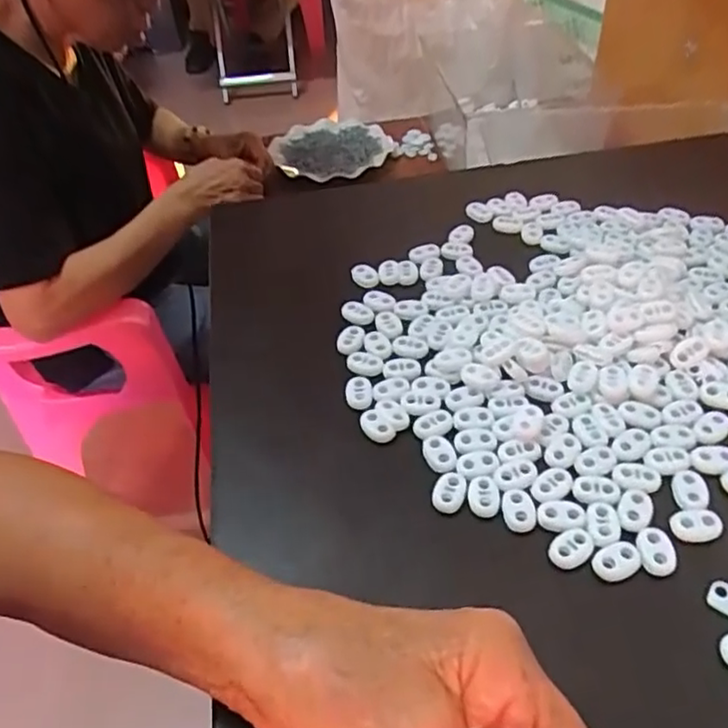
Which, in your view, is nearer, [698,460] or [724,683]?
[724,683]

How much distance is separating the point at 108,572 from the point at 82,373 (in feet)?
2.66

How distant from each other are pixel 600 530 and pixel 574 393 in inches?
3.33

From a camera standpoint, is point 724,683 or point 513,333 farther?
point 513,333

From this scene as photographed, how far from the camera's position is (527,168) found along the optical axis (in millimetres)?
573

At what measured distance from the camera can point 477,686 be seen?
18.8cm

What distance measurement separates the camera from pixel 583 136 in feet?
2.83

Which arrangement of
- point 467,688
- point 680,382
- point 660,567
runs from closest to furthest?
point 467,688 < point 660,567 < point 680,382

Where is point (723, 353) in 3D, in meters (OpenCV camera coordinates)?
(0.207, -0.006, 0.380)

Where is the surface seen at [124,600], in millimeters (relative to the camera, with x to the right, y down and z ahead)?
(-87, 86, 239)

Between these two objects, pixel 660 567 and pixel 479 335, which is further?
pixel 479 335

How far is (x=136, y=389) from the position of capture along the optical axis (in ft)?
3.33

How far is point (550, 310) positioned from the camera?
41.4 cm

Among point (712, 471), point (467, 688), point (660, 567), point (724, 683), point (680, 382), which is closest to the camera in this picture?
point (467, 688)

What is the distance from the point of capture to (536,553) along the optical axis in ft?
1.01

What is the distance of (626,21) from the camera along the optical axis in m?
1.10

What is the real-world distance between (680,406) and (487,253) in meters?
0.18

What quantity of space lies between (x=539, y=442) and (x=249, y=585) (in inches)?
7.26

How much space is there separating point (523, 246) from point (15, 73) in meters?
0.68

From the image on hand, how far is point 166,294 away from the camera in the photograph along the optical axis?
3.238 feet

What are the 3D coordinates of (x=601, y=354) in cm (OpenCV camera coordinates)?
(13.7, -0.5, 38.2)

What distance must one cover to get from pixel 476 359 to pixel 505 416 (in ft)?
0.14

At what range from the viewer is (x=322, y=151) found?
105.8cm
